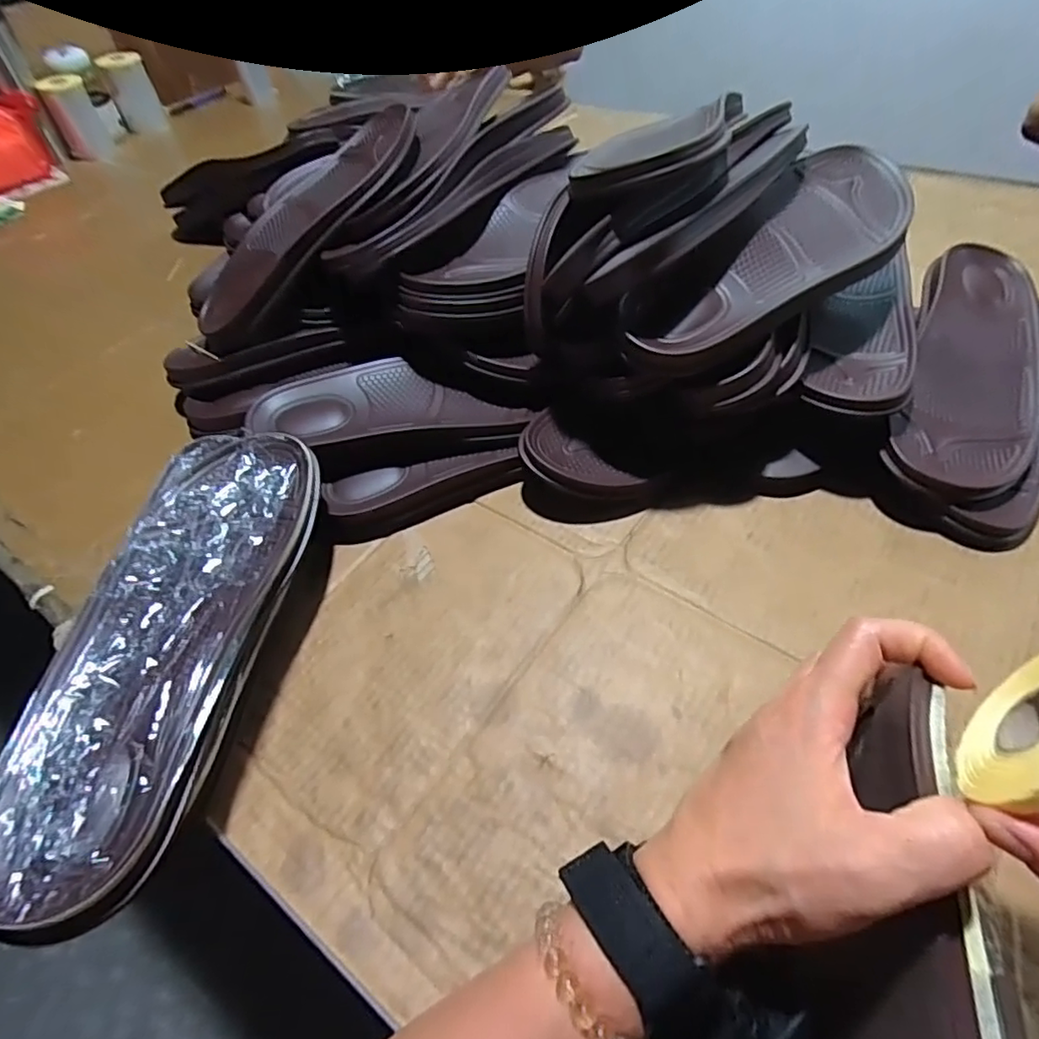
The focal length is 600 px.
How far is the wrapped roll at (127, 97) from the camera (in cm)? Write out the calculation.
Endpoints: (114, 51), (153, 133)
Real span ~ 15.7 cm
Apparent span = sqrt((153 - 114)**2 + (133 - 51)**2) = 91 px
Depth = focal length * real span / apparent span = 600 * 15.7 / 91 = 103.5 cm
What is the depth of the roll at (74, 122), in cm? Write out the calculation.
Endpoints: (53, 75), (99, 160)
Real span ~ 15.7 cm
Apparent span = sqrt((99 - 53)**2 + (160 - 75)**2) = 97 px
Depth = focal length * real span / apparent span = 600 * 15.7 / 97 = 97.1 cm
